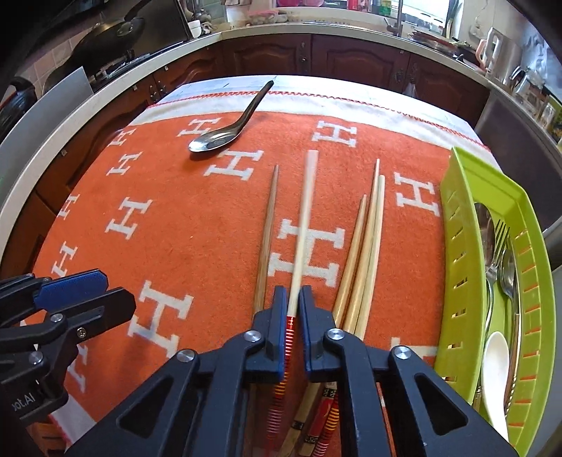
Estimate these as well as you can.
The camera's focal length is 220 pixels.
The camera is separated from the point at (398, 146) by 20.6 centimeters.
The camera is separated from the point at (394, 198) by 16.7 centimeters.
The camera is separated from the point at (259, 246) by 14.6 centimeters.
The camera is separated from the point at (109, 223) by 16.1 centimeters.
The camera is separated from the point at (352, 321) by 11.4 centimeters.
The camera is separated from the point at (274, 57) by 59.9 centimeters.
